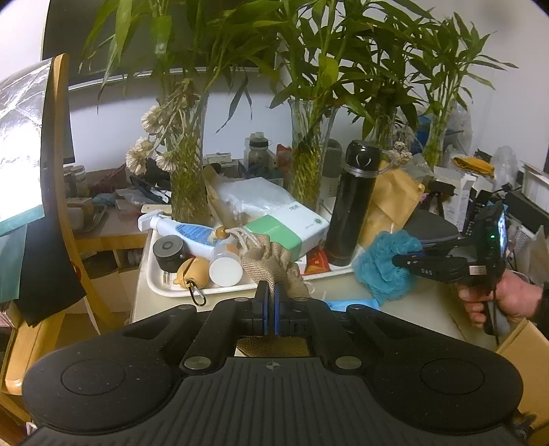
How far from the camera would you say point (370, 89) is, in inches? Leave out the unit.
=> 20.0
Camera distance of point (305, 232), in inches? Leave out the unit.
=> 16.8
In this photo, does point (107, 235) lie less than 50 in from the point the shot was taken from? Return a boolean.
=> true
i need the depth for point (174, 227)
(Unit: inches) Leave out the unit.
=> 18.8
